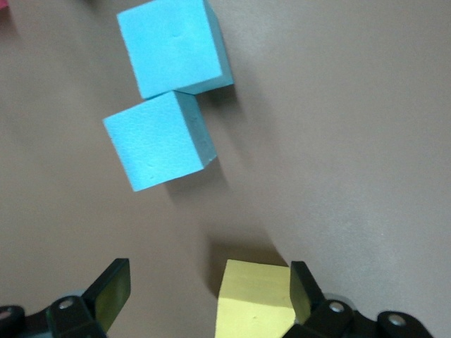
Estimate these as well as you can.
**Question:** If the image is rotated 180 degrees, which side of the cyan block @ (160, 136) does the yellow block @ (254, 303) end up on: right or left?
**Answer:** left

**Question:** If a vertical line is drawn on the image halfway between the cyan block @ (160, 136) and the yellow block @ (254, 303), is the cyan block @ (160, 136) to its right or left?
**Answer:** left

